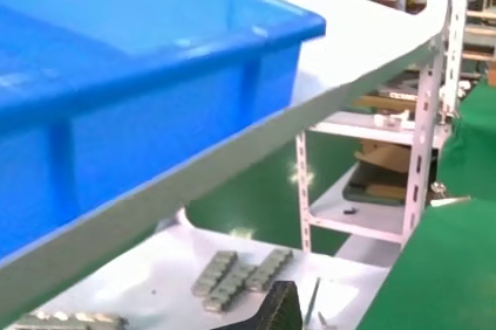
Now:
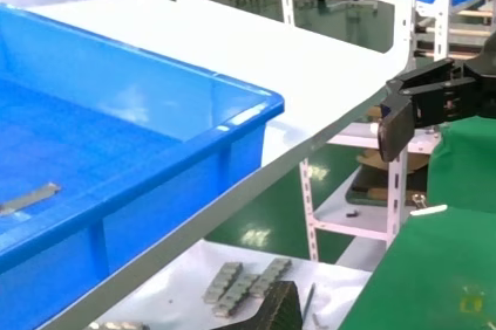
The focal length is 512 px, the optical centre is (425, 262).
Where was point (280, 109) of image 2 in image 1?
[320, 30]
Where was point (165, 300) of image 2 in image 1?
[147, 290]
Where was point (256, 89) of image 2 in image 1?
[286, 5]
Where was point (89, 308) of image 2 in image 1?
[45, 265]
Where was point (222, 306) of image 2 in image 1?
[213, 299]
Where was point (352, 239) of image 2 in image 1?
[346, 239]
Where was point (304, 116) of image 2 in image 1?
[336, 62]
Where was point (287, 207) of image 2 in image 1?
[279, 204]
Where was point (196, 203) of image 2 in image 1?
[210, 134]
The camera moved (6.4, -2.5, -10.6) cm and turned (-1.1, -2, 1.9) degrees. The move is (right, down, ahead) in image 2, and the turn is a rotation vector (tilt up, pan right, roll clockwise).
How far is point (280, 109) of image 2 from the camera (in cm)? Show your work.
Same point in image 1: (320, 30)
Lens distortion: small
Without the rotation = (320, 30) rotated by (1.1, 2, -1.9) degrees = (330, 23)
Shift in y = 23 − 109 = -86 px
Pixels from centre = 23 − 262 = -239 px
Depth = (focal length × move down − pixels from centre × move ahead) ÷ shift = (512 × (-2.5) − (-239) × (-10.6)) ÷ (-86) = (-1280 − 2533.4) ÷ (-86) = -3813.4 ÷ (-86) = 44.3 cm
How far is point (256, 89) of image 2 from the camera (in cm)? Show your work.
Same point in image 1: (286, 5)
Lens distortion: small
Without the rotation = (286, 5) rotated by (1.1, 2, -1.9) degrees = (295, -1)
Shift in y = -1 − 89 = -90 px
Pixels from centre = -1 − 262 = -263 px
Depth = (focal length × move down − pixels from centre × move ahead) ÷ shift = (512 × (-2.5) − (-263) × (-10.6)) ÷ (-90) = (-1280 − 2787.8) ÷ (-90) = -4067.8 ÷ (-90) = 45.2 cm
